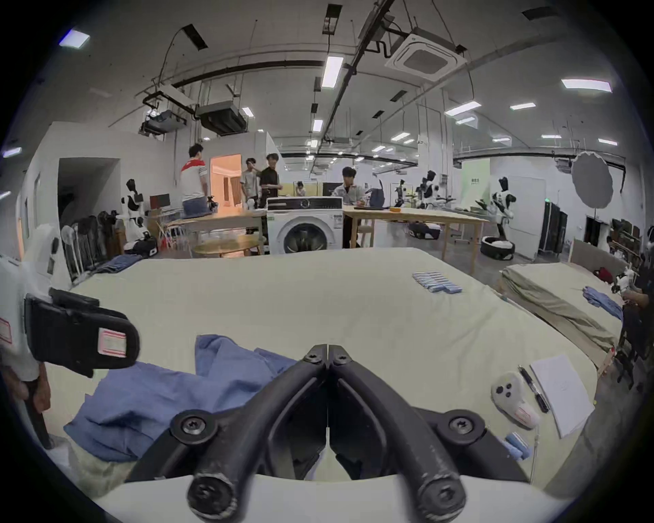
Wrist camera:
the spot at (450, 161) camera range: 5315 mm
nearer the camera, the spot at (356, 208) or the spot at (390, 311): the spot at (390, 311)
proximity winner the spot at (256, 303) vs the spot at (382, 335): the spot at (382, 335)
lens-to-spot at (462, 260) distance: 2725 mm
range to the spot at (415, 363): 327 mm
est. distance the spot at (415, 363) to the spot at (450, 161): 7493 mm
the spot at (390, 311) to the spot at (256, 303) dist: 386 mm
